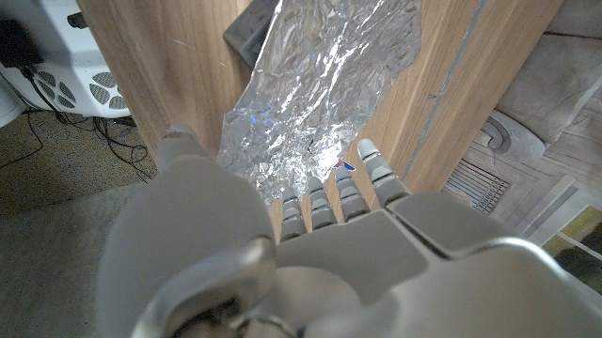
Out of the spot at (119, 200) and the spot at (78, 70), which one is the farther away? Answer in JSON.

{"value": "spot at (119, 200)"}

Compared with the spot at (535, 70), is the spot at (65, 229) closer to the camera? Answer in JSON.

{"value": false}

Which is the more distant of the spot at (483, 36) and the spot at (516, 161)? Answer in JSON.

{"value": "spot at (516, 161)"}

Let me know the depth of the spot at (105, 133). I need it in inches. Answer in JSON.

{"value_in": 36.6}

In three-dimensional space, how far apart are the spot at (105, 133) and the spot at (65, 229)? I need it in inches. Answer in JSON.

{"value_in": 16.4}

